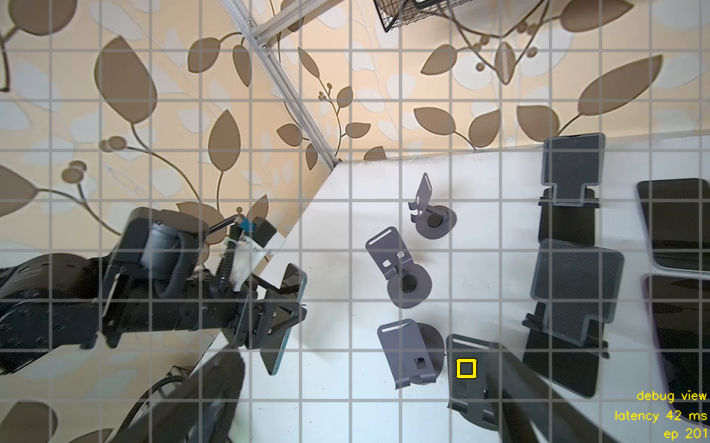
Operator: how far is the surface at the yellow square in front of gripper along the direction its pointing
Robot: 114 mm.
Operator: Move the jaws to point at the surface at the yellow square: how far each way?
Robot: Right by 118 mm; down by 185 mm.
